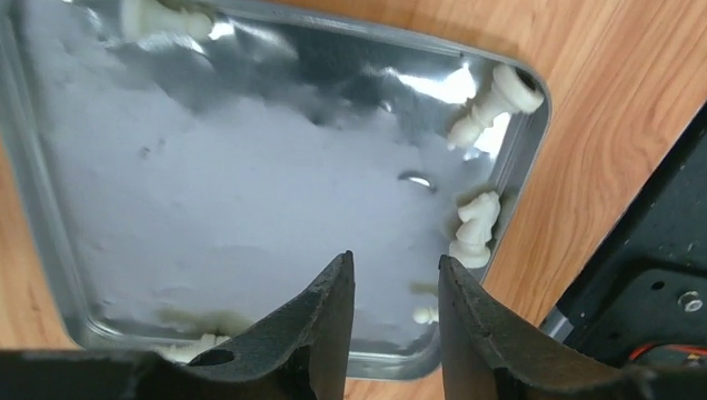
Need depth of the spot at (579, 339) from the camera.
About 25.3 centimetres.

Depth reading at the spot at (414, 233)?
Maybe 21.1 centimetres.

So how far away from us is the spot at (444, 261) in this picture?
Roughly 13.5 centimetres.

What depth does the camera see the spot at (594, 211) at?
20.3 centimetres or so.

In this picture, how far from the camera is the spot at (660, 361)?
I'd say 25.9 centimetres.

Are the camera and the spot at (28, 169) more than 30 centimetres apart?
No.

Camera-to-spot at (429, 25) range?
I'd say 15.7 centimetres.

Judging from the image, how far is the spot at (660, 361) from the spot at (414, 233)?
It comes to 17.7 centimetres.

